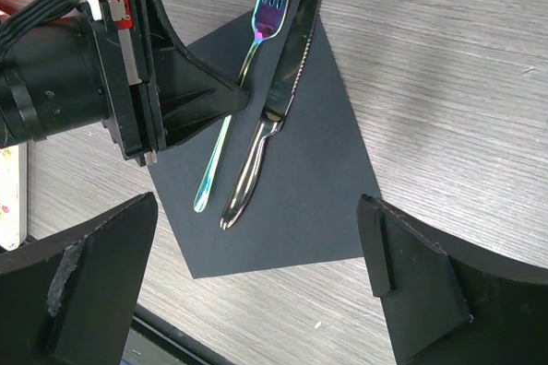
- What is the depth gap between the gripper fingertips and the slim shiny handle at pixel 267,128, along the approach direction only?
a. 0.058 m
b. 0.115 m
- b.
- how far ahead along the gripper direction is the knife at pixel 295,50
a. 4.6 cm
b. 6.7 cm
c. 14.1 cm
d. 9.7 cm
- c.
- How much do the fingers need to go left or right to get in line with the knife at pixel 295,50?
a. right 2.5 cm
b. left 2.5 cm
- a.
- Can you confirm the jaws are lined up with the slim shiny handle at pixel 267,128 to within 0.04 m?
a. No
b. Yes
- a.
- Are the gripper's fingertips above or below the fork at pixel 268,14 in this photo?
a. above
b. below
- b.
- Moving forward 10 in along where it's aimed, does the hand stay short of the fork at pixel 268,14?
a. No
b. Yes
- a.
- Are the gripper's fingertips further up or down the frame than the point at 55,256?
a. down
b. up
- b.
